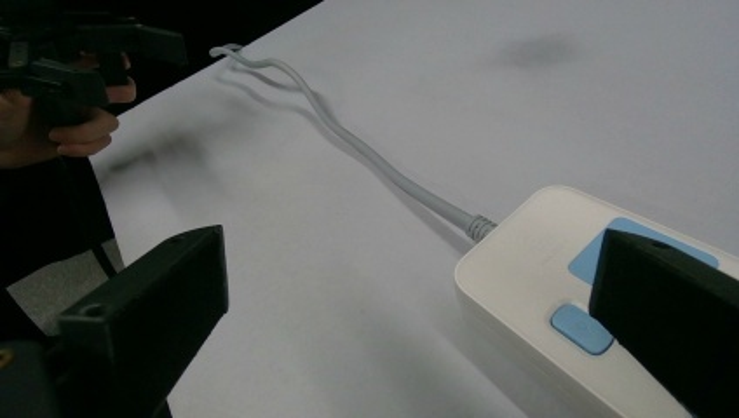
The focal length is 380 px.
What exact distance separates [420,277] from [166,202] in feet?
0.789

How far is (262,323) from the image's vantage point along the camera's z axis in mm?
203

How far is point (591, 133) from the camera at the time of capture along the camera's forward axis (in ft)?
0.728

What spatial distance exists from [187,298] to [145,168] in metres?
0.364

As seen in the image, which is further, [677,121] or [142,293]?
[677,121]

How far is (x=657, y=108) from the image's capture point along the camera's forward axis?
0.219 meters

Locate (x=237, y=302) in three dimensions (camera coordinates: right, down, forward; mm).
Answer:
(-76, 54, 219)

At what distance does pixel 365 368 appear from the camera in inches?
6.62

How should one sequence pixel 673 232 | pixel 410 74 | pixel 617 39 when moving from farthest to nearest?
pixel 410 74, pixel 617 39, pixel 673 232

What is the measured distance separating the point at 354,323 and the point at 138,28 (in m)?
0.307

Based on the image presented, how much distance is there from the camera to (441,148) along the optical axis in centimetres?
25.6

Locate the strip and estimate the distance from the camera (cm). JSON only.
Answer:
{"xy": [542, 269], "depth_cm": 14.2}

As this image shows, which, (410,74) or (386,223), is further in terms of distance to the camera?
(410,74)

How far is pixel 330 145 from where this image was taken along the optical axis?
0.993ft

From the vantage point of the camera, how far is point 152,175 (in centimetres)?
36.5

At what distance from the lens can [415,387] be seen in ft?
0.511

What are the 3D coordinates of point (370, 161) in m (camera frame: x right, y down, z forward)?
(0.001, -0.034, 0.268)

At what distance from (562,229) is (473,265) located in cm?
3.8
